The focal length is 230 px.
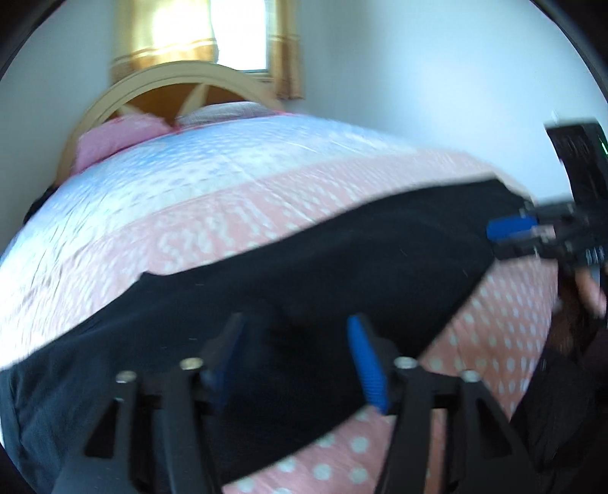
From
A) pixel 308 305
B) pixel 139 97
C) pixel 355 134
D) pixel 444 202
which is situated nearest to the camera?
pixel 308 305

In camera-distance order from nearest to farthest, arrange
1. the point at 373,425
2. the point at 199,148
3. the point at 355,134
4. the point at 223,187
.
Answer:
1. the point at 373,425
2. the point at 223,187
3. the point at 199,148
4. the point at 355,134

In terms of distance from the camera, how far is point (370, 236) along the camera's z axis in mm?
221

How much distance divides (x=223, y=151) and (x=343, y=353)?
23.48 inches

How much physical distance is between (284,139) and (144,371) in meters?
0.683

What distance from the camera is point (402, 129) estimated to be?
4.863ft

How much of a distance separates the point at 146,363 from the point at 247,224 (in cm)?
18.8

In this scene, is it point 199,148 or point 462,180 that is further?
point 199,148

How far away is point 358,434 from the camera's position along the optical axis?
0.099 meters

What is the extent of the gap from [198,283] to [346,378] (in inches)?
5.01

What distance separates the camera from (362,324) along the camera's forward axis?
0.335 ft

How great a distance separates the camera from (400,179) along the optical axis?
366mm

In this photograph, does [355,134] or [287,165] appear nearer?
[287,165]

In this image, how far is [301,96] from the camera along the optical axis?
1.652 meters

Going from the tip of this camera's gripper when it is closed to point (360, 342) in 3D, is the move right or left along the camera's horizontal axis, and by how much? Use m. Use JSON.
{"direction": "right", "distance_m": 0.029}

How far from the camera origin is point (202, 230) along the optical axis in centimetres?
25.9

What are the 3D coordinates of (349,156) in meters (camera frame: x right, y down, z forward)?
(0.120, -0.235, 0.488)

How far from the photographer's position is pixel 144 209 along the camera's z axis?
0.306 m

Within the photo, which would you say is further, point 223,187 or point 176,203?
point 223,187

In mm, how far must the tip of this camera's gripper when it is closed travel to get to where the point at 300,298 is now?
36

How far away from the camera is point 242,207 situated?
0.298 m

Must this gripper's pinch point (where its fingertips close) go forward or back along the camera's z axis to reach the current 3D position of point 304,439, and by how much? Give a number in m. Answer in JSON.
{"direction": "back", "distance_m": 0.034}

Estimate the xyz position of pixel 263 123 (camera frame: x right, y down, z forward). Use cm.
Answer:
(-16.6, -66.8, 99.5)

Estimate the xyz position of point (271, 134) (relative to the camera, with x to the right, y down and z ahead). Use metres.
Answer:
(-0.091, -0.434, 0.722)

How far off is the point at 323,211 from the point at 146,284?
0.209 m

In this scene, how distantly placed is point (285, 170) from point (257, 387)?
0.378 m

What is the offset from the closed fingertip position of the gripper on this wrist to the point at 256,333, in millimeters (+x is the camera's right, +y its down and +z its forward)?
(-26, 12, 12)
